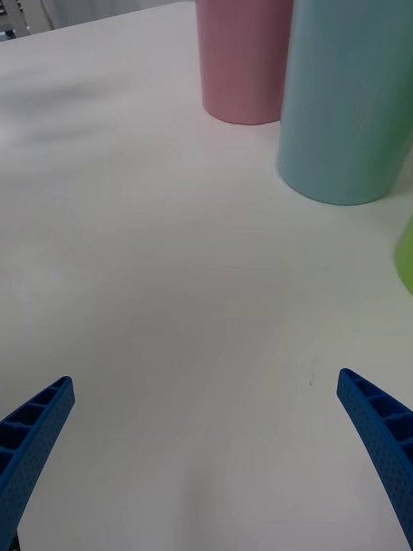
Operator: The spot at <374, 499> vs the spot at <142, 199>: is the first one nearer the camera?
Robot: yep
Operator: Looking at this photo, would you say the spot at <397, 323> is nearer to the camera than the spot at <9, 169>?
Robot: yep
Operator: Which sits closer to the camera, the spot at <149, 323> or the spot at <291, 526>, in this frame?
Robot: spot at <291, 526>
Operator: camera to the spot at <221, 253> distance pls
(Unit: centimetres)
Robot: 37.6
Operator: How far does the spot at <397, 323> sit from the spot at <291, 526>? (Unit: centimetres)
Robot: 19.0
